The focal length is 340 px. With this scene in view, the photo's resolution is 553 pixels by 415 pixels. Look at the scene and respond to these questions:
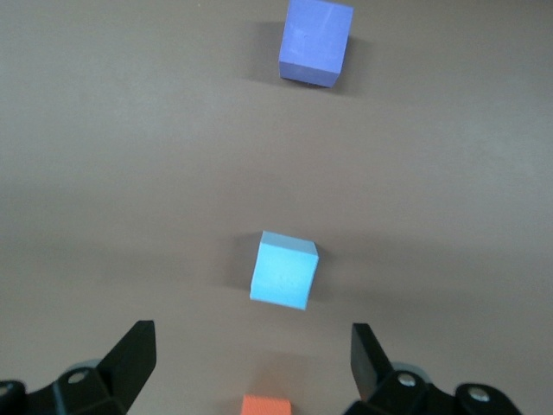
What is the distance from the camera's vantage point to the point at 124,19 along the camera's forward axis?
36.7 cm

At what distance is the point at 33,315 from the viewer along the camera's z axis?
41.5cm

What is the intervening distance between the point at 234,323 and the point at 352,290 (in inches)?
5.98

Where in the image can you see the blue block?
(285, 270)

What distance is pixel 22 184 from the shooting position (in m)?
0.392

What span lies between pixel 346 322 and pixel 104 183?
0.337m

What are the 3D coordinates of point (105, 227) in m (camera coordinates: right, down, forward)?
(-0.207, 0.023, 0.399)

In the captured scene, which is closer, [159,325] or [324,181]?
[324,181]

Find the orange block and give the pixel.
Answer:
(265, 405)

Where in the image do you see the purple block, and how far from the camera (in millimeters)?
(316, 41), 314 millimeters

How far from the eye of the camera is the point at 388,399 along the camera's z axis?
96mm

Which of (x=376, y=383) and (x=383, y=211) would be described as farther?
(x=383, y=211)

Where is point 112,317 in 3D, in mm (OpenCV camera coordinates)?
(-208, 136, 415)

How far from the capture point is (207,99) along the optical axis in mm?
378

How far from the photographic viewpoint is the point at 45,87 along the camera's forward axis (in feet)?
1.237

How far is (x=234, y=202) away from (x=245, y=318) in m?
0.145

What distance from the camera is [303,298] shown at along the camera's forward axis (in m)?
0.344

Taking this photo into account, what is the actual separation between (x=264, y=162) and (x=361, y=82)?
0.464 feet

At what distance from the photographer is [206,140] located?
1.261ft

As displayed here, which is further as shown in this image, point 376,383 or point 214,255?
point 214,255
